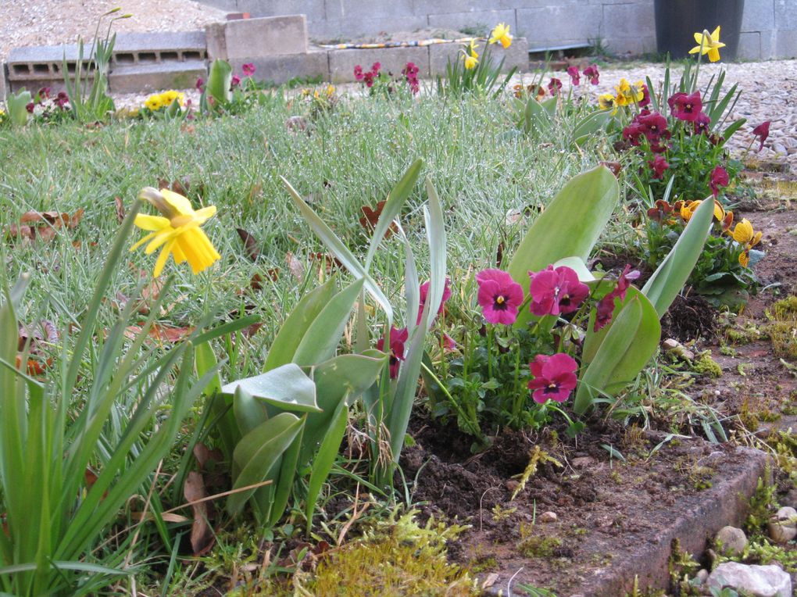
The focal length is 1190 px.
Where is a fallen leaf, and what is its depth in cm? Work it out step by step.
Pixel: (199, 514)
Edges: (193, 470), (204, 554)
Span in pixels = sqrt((204 - 193)^2 + (554 - 470)^2) = 85 px
True span ≈ 6.5 cm
Depth = focal length * true span / span in pixels = 1190 * 6.5 / 85 = 91.0 cm
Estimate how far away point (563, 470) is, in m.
0.991
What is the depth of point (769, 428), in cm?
103.2
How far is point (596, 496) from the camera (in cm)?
96.6
